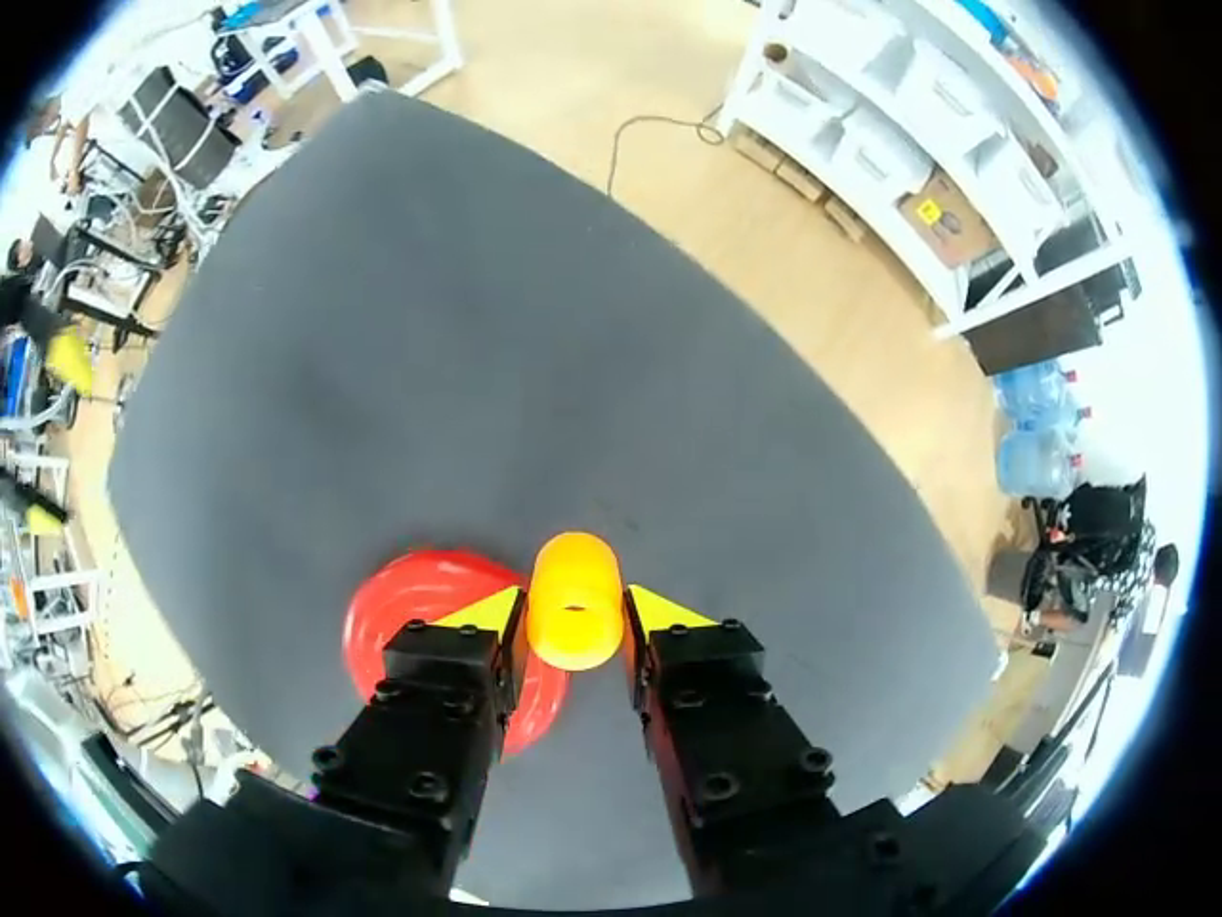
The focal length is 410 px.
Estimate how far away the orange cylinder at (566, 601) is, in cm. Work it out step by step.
Real size ≈ 2.6 cm
Edge pixels: (529, 601), (623, 601)
Size in the image = 623 − 529 = 94 px
Depth = focal length × real size / size in the image = 410 × 2.6 / 94 = 11.3 cm
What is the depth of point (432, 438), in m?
0.271
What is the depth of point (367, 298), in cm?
27.5
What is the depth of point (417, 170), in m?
0.282
